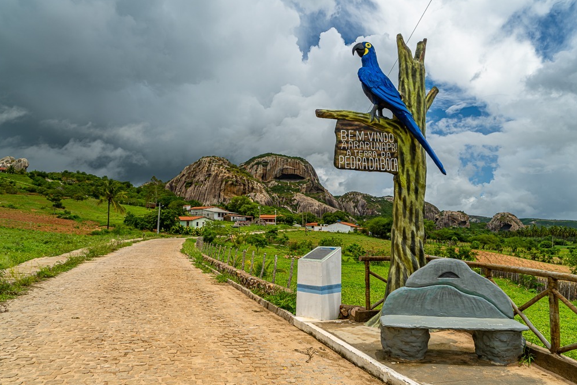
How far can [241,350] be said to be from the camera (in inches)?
200

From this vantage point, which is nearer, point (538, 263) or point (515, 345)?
point (515, 345)

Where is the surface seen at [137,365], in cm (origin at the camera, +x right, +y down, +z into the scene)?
(-178, 205, 434)

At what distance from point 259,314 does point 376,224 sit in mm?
58148

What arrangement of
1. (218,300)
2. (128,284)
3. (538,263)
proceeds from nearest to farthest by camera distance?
1. (218,300)
2. (128,284)
3. (538,263)

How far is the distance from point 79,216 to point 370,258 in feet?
171

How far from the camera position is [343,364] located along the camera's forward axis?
456 centimetres

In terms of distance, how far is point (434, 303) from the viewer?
15.1ft

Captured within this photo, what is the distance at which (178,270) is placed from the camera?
15497mm

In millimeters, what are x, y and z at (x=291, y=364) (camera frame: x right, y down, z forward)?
(44, 2138, 4515)

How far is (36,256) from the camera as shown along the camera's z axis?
18261 mm

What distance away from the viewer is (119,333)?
19.1ft

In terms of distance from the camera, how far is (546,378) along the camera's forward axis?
3.78 metres

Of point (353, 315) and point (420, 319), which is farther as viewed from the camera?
point (353, 315)

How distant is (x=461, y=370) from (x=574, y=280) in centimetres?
155

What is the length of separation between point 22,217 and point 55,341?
42548 millimetres

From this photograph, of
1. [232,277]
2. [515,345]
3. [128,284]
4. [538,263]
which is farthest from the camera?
[538,263]

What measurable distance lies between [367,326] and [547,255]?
36.4 m

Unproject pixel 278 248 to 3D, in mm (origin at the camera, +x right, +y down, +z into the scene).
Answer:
(-903, 4918, 32092)

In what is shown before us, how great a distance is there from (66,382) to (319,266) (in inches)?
157

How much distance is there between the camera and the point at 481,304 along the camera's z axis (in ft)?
14.5

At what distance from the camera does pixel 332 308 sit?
6747 mm

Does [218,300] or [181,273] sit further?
[181,273]
